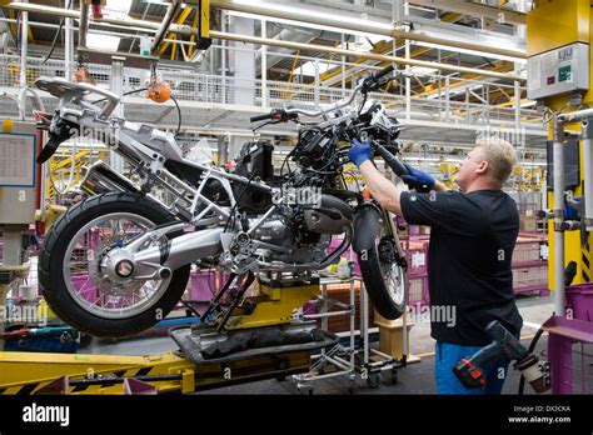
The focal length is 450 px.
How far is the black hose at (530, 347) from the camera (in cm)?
227.8
